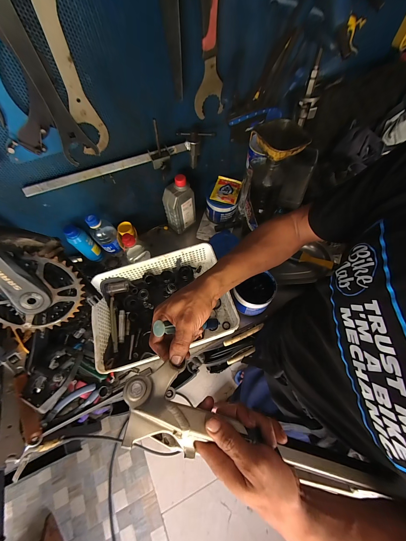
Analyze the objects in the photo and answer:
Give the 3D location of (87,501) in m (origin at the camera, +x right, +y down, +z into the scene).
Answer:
(-0.565, 1.133, 1.048)

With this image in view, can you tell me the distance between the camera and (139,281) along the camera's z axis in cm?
61.7

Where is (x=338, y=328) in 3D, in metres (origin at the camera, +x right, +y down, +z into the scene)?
(0.163, 0.070, 0.256)

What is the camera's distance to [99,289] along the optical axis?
576 millimetres

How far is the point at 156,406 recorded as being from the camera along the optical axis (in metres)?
0.26

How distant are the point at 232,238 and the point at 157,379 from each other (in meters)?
0.47

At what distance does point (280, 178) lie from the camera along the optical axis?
504 mm

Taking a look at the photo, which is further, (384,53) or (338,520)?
(384,53)

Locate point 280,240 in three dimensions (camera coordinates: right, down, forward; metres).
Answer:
(0.141, -0.055, 0.386)

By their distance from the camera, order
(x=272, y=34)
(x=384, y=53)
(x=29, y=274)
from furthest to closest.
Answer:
(x=384, y=53) → (x=272, y=34) → (x=29, y=274)

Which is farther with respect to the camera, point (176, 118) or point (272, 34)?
point (176, 118)

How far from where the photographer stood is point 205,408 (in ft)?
0.90

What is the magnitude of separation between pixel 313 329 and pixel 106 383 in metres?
0.46

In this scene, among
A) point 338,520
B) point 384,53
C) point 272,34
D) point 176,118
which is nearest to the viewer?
point 338,520

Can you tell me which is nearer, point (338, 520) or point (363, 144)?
point (338, 520)

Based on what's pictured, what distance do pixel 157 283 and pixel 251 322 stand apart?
28.6 centimetres

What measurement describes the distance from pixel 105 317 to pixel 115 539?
1197 mm

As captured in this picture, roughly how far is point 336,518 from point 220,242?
1.813ft

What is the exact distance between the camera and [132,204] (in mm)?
610

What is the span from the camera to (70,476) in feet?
3.54

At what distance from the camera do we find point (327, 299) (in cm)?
28.6

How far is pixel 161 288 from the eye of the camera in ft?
2.01

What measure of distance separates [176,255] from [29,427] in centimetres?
49.2
